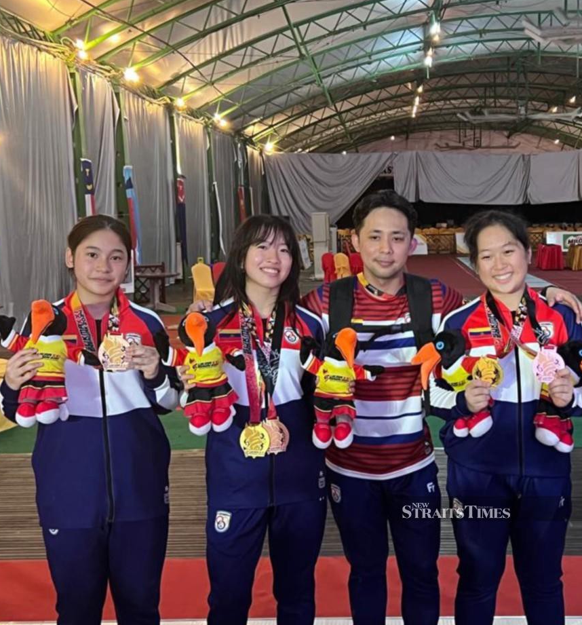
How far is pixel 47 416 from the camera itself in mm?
1669

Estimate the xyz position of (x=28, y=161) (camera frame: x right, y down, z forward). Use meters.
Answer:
(-3.43, -1.97, 8.64)

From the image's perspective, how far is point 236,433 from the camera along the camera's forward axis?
70.4 inches

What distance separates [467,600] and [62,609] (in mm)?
1124

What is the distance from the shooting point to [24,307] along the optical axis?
863cm

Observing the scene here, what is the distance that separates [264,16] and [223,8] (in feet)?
4.29

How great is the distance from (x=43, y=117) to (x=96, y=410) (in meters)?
8.48

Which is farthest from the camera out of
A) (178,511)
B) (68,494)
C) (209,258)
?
(209,258)

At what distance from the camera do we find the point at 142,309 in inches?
72.6

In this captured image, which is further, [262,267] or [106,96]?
[106,96]

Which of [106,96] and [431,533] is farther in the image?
[106,96]

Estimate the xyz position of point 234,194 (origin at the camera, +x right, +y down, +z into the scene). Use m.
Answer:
(-1.70, -3.54, 19.76)

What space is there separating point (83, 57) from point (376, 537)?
10.0 m

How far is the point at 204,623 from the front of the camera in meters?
2.44

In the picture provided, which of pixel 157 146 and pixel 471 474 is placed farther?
pixel 157 146

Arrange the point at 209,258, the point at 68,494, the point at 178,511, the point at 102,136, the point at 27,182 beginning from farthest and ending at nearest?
the point at 209,258
the point at 102,136
the point at 27,182
the point at 178,511
the point at 68,494

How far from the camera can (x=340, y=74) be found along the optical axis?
18.1 m

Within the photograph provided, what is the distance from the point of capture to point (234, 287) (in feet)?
6.20

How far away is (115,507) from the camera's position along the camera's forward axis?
5.70 feet

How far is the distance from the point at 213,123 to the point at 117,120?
5950 mm

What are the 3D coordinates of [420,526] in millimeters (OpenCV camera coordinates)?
(370, 608, 1874)

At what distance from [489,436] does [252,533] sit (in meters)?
0.70

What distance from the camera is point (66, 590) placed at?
1.74 meters
